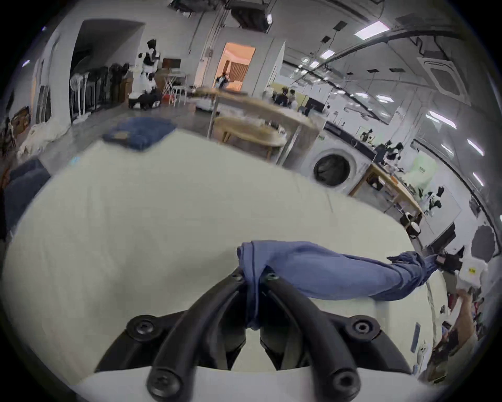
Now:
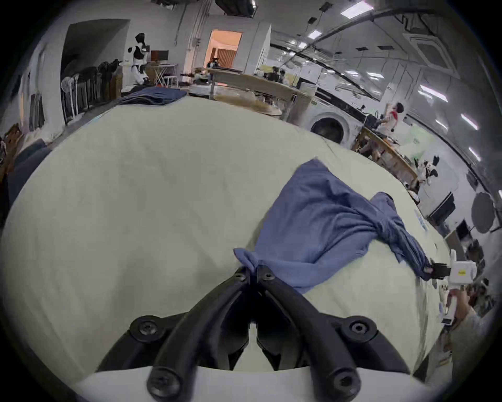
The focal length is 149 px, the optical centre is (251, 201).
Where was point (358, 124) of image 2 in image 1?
[366, 162]
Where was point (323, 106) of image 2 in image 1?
[330, 141]
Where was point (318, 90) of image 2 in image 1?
[327, 124]
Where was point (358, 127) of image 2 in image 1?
[366, 164]
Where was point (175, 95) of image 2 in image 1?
[159, 134]
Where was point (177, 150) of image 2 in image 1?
[137, 253]
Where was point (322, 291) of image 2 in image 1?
out of view
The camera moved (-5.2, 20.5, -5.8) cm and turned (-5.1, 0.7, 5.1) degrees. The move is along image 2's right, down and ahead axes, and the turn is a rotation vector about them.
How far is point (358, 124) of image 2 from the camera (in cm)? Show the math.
In image 1: (366, 162)
Lens distortion: too large to triangulate
Depth by eye ≈ 106.2 cm
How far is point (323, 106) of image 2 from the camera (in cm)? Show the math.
In image 1: (330, 141)
Lens distortion: too large to triangulate
Depth by eye ≈ 101.1 cm
